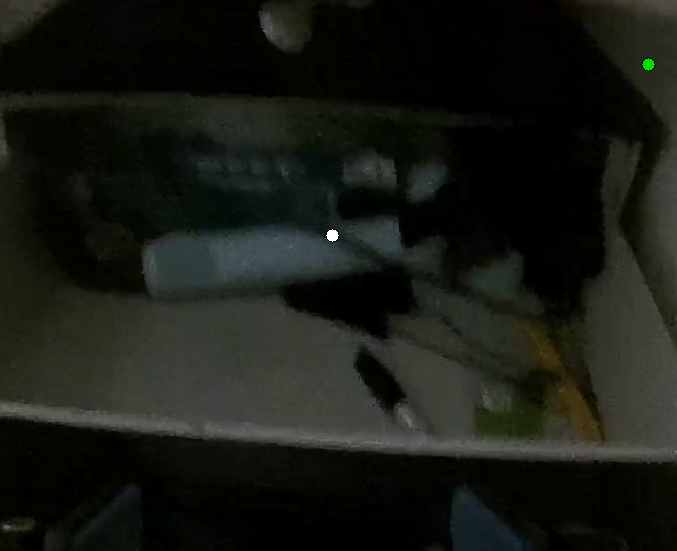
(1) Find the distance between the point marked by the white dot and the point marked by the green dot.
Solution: Around 25 cm.
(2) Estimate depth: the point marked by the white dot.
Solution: Approximately 42 cm.
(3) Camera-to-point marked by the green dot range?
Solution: The depth is 42 cm.
